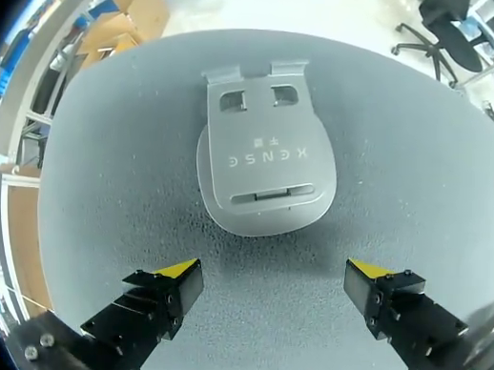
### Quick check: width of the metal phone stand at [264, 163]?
8.7 centimeters

